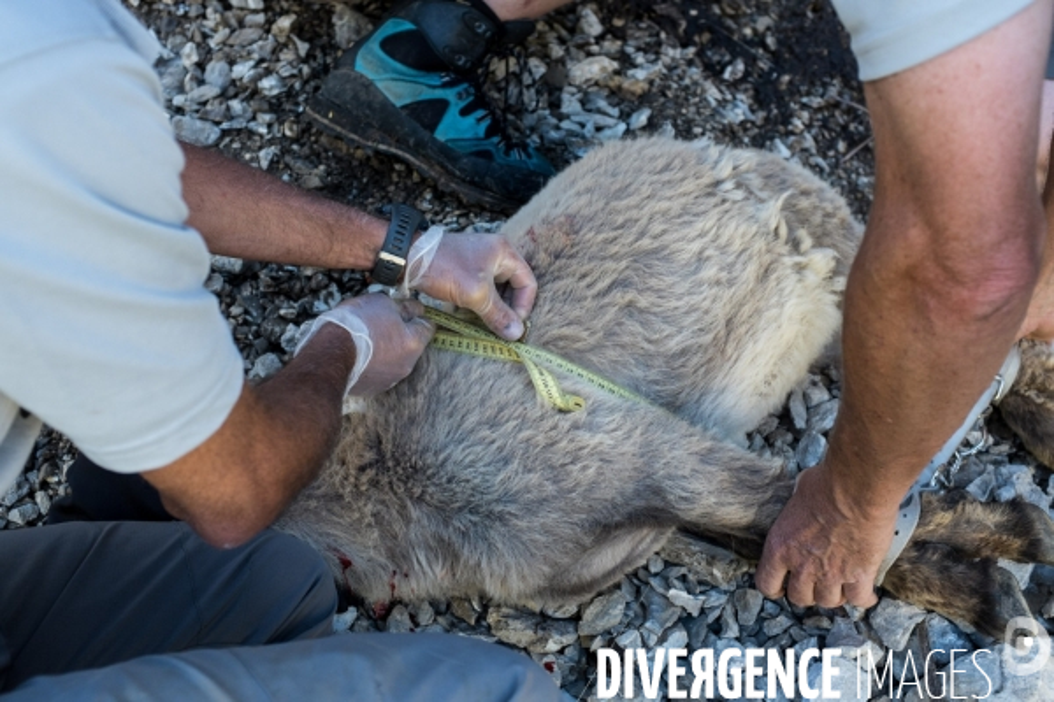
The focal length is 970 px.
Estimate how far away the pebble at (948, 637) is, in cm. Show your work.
Edges: (932, 614), (956, 657)
Actual size ≈ 14.7 cm
Size in the image = sqrt((956 - 932)^2 + (657 - 614)^2) = 49 px
Distance = focal length * actual size / size in the image = 970 * 14.7 / 49 = 291.0 cm
